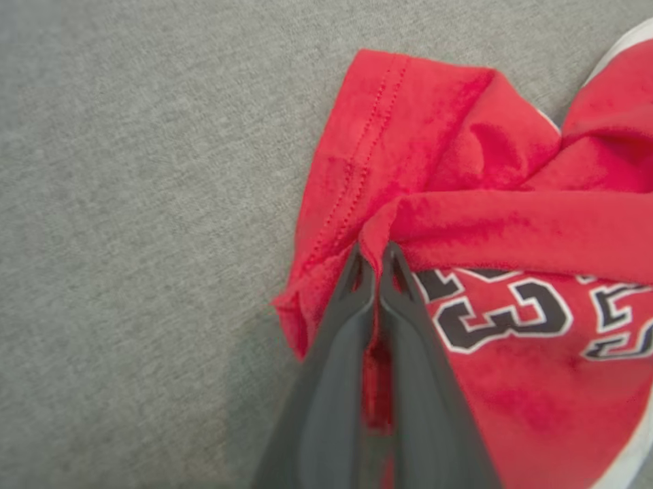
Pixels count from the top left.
Input: Locate the garment with one point. Not visible? Then just say none.
Output: x=543, y=224
Input: Please report the distance between the lens and the spot at x=188, y=144. [millimetres]
Output: 115
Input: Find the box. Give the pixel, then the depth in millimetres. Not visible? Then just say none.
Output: none
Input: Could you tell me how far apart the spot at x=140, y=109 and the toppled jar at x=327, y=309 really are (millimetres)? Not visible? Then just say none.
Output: none
Input: How far from the camera would you say the spot at x=479, y=157 is (millimetres)?
Output: 102
